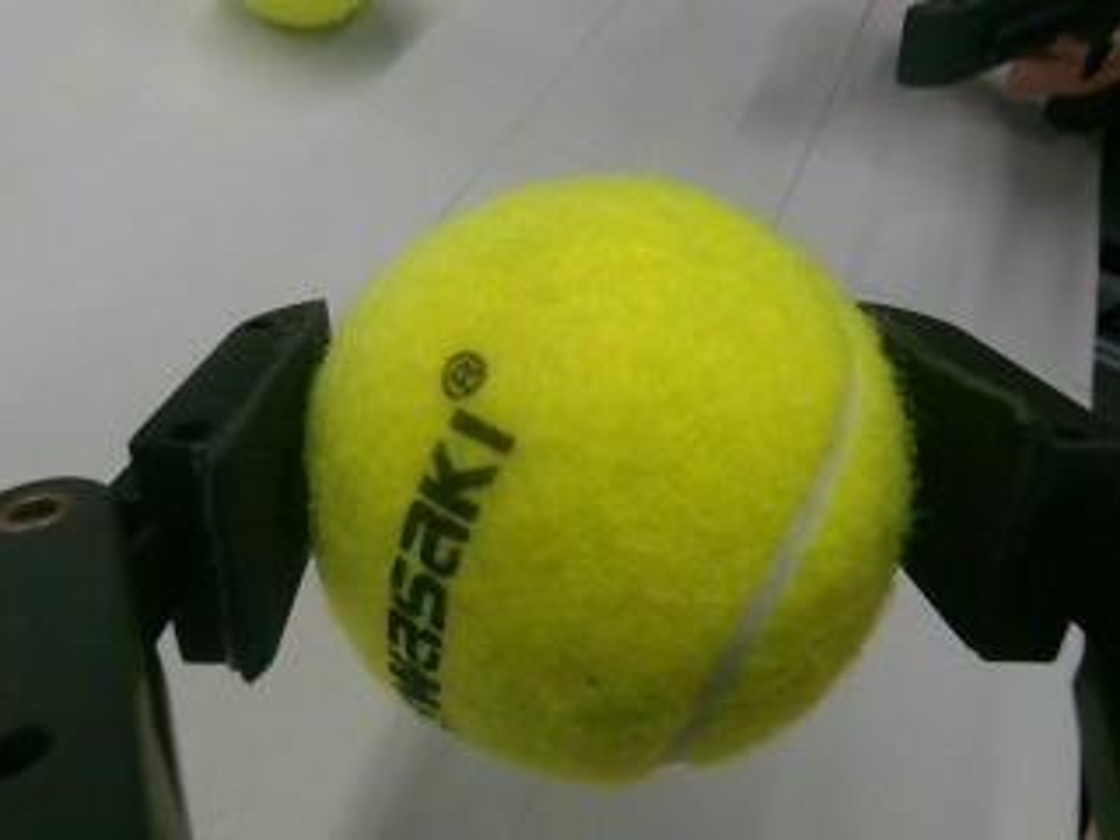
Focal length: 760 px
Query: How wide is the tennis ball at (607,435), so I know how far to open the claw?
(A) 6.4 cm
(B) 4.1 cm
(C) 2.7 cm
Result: A
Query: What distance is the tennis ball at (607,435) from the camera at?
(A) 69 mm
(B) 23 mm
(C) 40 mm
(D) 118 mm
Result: A
